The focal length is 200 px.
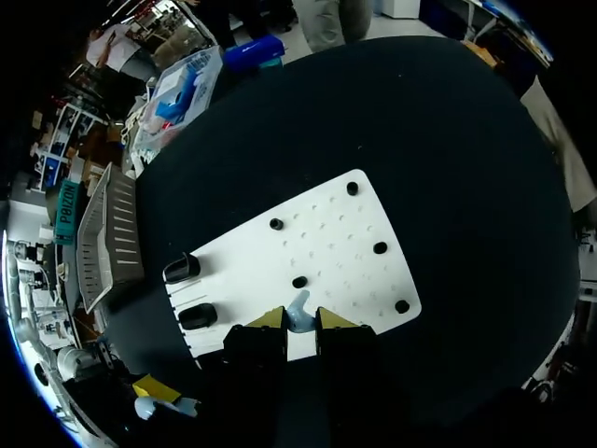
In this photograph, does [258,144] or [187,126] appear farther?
[187,126]

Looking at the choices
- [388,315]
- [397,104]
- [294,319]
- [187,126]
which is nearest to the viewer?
[294,319]

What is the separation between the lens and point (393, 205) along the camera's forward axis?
18.0 centimetres

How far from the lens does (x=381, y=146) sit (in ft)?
0.614

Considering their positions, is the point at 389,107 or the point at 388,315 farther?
the point at 389,107

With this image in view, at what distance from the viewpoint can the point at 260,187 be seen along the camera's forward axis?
0.216m

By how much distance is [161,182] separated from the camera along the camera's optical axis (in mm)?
269

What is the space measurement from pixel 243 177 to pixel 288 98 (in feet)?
0.419

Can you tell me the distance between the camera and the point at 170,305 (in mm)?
239

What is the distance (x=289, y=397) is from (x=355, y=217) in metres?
0.229

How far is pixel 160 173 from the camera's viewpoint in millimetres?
273

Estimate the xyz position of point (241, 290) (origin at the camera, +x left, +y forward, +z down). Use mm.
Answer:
(68, 202, 62)

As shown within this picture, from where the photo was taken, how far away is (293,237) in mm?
193

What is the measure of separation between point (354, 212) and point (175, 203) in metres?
0.253

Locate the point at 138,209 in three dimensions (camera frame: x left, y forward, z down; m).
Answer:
(0.321, 0.284, -0.049)

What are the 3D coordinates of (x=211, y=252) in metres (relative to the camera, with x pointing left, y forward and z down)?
(0.109, 0.216, 0.022)

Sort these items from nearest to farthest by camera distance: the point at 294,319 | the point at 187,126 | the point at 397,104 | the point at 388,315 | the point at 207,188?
the point at 294,319 < the point at 388,315 < the point at 397,104 < the point at 207,188 < the point at 187,126

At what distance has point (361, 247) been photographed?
0.579 ft

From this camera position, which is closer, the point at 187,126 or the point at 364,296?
the point at 364,296

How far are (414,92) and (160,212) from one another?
1.377 ft

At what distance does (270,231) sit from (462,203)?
212 mm

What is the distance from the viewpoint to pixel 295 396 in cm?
18.3

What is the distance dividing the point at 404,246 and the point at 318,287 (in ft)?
0.305
